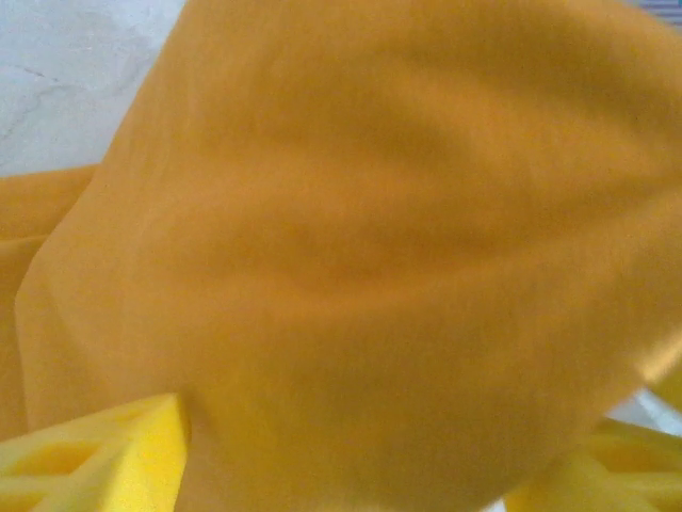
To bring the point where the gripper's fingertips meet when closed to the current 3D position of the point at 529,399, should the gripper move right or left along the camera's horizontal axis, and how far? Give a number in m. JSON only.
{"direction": "right", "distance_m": 0.034}

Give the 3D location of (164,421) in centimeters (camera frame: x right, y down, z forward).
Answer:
(-3.4, 3.3, 8.2)

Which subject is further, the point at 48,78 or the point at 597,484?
the point at 48,78

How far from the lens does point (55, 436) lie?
0.235 ft

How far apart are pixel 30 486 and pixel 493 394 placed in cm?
7.4

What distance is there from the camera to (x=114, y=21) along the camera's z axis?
27.6 cm

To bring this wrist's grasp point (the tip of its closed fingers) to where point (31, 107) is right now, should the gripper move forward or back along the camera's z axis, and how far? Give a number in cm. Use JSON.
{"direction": "forward", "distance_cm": 14.6}

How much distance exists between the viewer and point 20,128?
23.3cm

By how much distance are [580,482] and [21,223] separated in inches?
9.99

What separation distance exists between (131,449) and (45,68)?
0.884 ft

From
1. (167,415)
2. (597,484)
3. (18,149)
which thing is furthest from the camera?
(18,149)

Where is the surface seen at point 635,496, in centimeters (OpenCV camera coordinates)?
(4.0, 3.2, 5.6)

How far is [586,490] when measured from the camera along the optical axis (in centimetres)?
5.9

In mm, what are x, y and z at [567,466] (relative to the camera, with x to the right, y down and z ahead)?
(36, 32, 64)

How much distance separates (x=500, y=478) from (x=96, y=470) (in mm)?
69

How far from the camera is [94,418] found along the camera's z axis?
0.08 meters

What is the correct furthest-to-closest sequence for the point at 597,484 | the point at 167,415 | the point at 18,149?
the point at 18,149 > the point at 167,415 > the point at 597,484

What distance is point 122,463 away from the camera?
6.7 centimetres

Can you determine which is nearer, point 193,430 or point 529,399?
point 529,399

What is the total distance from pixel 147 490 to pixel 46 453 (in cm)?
1.8

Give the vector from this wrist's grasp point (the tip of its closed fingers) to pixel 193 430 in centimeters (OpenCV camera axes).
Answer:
(-3.3, 0.4, 0.3)

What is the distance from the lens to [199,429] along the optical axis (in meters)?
0.09

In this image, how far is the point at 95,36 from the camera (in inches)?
10.52

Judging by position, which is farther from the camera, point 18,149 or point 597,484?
point 18,149

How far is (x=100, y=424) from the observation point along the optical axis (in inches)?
2.97

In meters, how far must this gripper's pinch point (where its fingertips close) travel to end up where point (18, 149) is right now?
0.24
